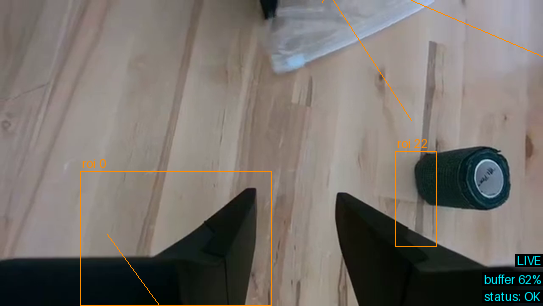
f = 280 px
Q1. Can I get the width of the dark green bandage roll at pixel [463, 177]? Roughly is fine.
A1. 5 centimetres.

